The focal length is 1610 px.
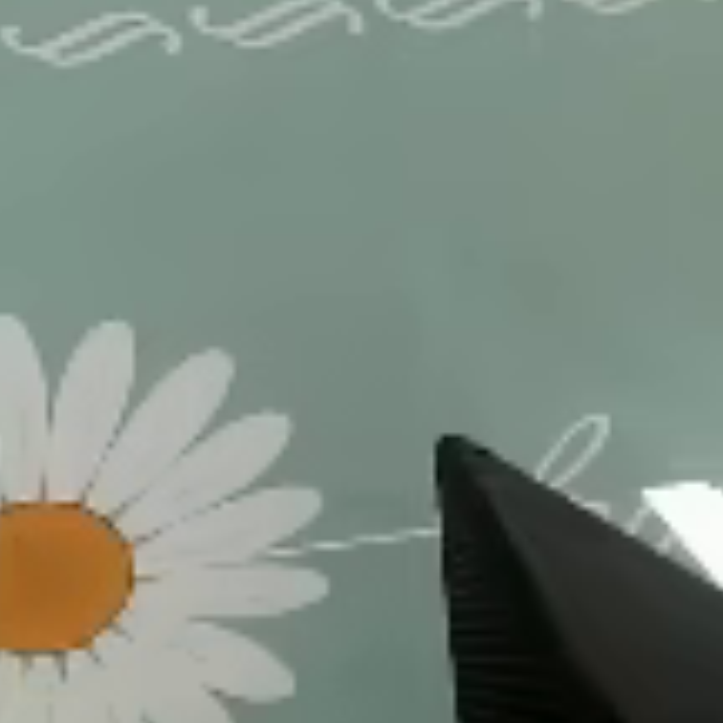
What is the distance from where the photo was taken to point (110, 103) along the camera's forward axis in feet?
0.99

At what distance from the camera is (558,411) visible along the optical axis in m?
0.35

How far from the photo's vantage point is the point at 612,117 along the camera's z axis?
324 millimetres

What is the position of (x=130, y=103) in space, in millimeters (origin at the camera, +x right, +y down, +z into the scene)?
(-44, -49, 302)

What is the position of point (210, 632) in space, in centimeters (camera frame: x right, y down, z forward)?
(-3.3, 5.9, 35.2)

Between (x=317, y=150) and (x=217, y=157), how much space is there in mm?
20

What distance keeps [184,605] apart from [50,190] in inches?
3.85

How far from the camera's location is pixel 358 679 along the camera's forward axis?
14.39 inches

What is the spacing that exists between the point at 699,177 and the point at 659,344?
1.47 inches

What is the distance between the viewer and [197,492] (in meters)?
0.34

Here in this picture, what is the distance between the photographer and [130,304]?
1.045ft

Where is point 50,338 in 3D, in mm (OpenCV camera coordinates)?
(-62, -5, 317)

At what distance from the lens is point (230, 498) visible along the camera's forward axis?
0.34 m

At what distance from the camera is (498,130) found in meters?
0.32

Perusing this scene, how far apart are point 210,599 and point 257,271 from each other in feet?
0.25

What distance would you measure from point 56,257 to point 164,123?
0.03 m

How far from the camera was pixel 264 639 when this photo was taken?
1.168 ft

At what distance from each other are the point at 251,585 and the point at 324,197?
88mm
